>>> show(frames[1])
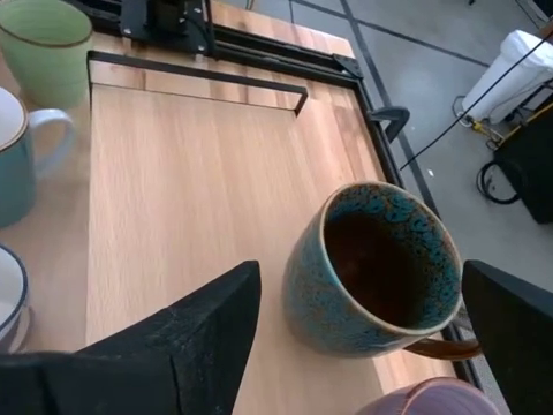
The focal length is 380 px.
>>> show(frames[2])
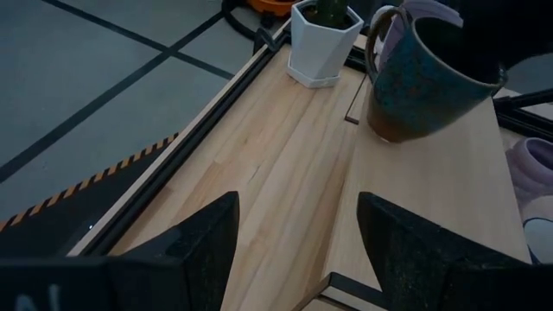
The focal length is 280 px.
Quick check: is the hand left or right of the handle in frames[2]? Left
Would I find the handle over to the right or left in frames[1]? Left
